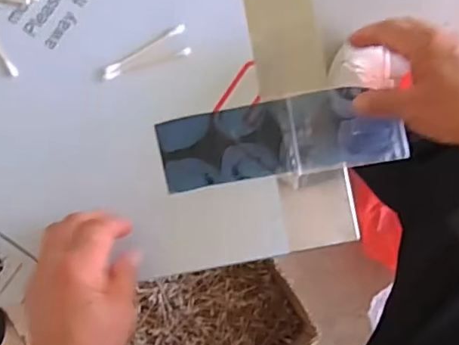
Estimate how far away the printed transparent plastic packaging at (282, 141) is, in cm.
44.6
